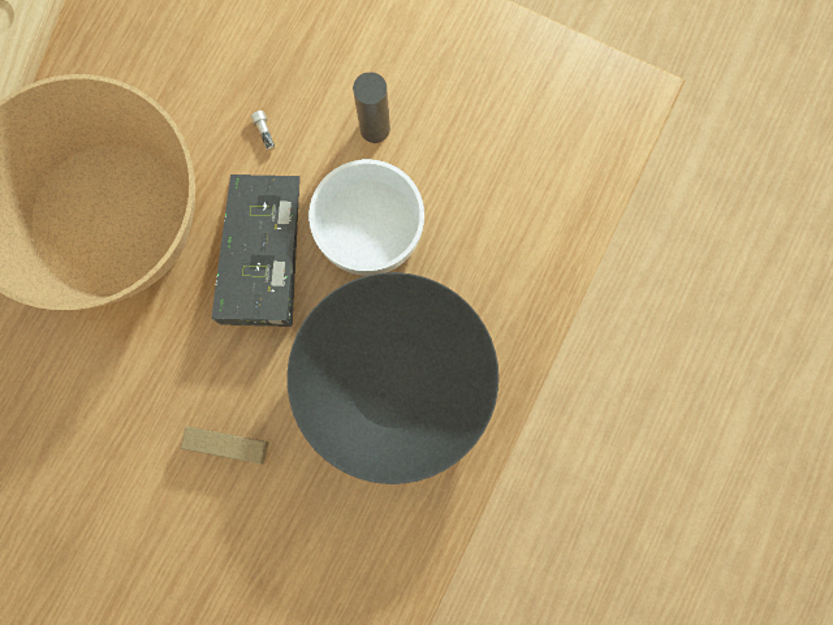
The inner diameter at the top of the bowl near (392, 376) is 148 millimeters.
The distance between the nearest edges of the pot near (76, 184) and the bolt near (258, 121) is 66 millimeters.
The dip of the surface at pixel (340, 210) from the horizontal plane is 0°.
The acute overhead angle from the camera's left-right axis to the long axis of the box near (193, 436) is 11°.
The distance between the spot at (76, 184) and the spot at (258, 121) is 154 millimeters.
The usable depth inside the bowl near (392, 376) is 56 millimeters.
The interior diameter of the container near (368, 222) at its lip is 81 millimeters.
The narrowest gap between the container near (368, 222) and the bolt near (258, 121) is 58 millimeters.
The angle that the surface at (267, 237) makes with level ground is 15°.
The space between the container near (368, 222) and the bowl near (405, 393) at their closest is 10 millimeters.
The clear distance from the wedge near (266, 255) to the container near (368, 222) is 16 millimeters.
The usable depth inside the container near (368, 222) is 32 millimeters.
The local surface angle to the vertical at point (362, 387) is 90°.
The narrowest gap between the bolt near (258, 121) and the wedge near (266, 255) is 19 millimeters.
